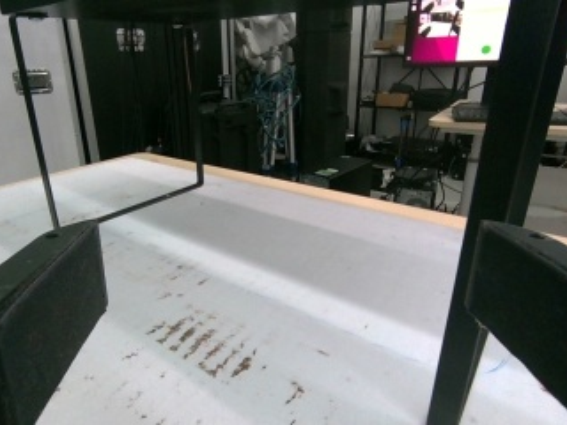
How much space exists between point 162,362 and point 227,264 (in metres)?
0.12

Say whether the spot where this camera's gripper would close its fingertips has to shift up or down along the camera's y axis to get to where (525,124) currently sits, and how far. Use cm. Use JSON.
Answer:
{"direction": "up", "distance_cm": 3.3}

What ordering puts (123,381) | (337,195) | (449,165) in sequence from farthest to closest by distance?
(449,165) > (337,195) > (123,381)

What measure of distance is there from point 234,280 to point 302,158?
226.2 cm

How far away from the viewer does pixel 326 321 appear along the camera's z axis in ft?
0.84

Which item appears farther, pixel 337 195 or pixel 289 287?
pixel 337 195

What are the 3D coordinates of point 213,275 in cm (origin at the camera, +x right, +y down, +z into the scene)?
(-5.7, 5.0, 30.5)

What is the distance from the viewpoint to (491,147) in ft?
0.43

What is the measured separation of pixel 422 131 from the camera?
2886 millimetres

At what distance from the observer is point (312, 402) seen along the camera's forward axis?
0.20 m

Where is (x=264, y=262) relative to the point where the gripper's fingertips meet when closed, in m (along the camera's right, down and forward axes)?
(-0.015, 0.036, 0.212)

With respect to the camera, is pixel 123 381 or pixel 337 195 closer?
pixel 123 381

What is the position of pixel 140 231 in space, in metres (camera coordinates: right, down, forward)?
(-0.146, 0.019, 0.382)

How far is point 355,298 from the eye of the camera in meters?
0.28

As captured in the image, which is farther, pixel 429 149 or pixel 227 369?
pixel 429 149

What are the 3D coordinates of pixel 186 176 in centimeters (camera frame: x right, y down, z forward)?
(-14.3, -5.4, 55.9)

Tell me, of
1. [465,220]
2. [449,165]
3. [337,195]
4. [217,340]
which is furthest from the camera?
[449,165]

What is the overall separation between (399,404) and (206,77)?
2.43 metres

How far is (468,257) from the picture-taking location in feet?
0.45

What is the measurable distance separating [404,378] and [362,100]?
3.06m

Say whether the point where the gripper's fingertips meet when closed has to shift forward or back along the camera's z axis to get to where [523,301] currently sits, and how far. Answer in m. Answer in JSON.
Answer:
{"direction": "back", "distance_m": 0.031}

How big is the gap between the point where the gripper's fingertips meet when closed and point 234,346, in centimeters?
14.2

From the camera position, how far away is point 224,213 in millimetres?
425

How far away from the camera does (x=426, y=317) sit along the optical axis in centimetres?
26.1

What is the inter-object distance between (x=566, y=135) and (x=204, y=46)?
190.9 centimetres

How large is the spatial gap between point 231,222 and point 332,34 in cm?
212.9

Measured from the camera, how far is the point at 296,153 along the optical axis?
2529 millimetres
